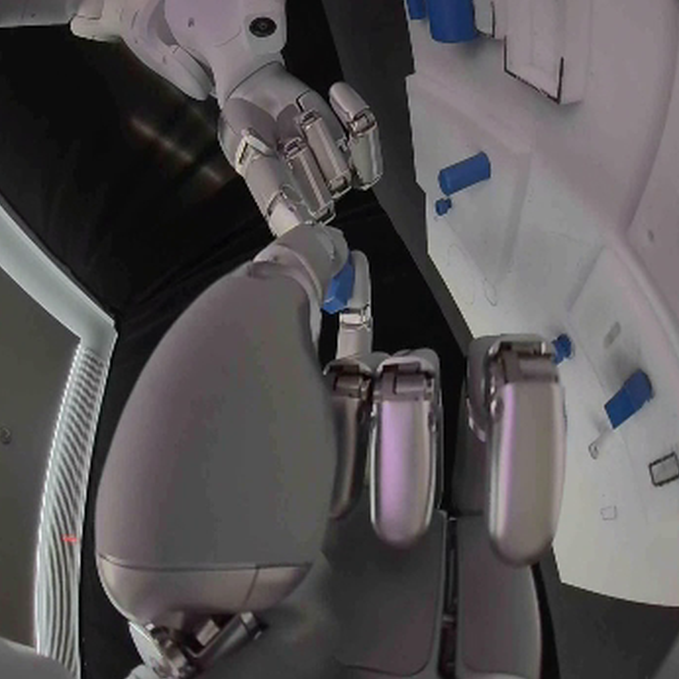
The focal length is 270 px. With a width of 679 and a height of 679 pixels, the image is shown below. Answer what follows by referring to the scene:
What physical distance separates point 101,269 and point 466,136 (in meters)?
1.481

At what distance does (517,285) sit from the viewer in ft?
0.629

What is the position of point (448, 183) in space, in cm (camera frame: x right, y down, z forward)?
(7.6, -8.3, 16.1)

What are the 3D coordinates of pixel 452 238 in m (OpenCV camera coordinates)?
(0.130, -0.090, 0.282)

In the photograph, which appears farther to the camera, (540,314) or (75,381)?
(75,381)

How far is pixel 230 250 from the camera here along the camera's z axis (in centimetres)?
118.8

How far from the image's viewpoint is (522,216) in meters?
0.156

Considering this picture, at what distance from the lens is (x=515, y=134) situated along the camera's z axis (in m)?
0.130

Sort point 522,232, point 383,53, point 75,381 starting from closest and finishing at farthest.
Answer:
point 522,232 → point 383,53 → point 75,381

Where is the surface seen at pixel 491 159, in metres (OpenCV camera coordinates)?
(0.108, -0.096, 0.152)

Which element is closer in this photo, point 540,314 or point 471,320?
point 540,314

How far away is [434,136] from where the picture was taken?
21.1 cm

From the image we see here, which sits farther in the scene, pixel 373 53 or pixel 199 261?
pixel 199 261

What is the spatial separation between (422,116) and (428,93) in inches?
1.02

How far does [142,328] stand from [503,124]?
60.61 inches

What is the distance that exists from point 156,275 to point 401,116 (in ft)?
4.345

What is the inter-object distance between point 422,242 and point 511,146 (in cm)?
27.9

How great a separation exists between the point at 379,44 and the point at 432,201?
172mm

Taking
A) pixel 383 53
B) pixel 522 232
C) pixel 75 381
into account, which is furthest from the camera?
pixel 75 381

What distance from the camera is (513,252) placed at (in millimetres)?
182

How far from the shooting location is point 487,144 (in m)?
0.149

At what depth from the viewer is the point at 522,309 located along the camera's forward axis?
192 mm

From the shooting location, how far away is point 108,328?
1120mm
